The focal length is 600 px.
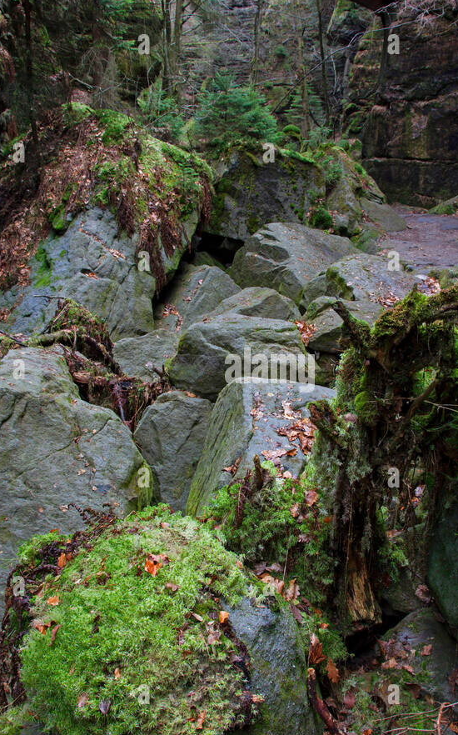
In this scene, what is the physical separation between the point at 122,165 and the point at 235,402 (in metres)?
7.26

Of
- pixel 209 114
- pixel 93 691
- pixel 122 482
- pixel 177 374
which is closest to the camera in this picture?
pixel 93 691

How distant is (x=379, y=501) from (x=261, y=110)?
12.2 metres

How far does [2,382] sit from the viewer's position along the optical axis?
599cm

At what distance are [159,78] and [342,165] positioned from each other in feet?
18.0

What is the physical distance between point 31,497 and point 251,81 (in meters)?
17.2

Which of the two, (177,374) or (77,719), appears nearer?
(77,719)

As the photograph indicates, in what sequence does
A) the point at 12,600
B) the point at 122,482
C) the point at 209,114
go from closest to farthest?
1. the point at 12,600
2. the point at 122,482
3. the point at 209,114

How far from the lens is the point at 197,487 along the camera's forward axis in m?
5.48

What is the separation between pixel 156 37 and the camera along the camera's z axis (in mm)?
18698

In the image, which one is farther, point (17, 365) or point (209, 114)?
point (209, 114)

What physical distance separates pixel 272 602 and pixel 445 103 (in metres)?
20.9

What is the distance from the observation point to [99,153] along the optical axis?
447 inches

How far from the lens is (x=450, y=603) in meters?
3.50

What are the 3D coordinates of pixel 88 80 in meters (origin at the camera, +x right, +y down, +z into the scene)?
(-3.08, -6.33, 14.02)

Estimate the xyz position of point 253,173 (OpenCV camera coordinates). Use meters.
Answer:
(0.55, -4.12, 13.13)

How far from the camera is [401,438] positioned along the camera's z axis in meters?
3.50

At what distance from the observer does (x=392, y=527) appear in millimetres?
4014

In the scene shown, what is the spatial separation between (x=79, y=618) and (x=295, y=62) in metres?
28.1

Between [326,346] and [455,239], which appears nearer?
[326,346]

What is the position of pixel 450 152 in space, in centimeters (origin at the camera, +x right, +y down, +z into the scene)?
(752, -720, 2025)

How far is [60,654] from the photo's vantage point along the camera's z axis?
9.48ft

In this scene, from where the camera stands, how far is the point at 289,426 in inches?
188
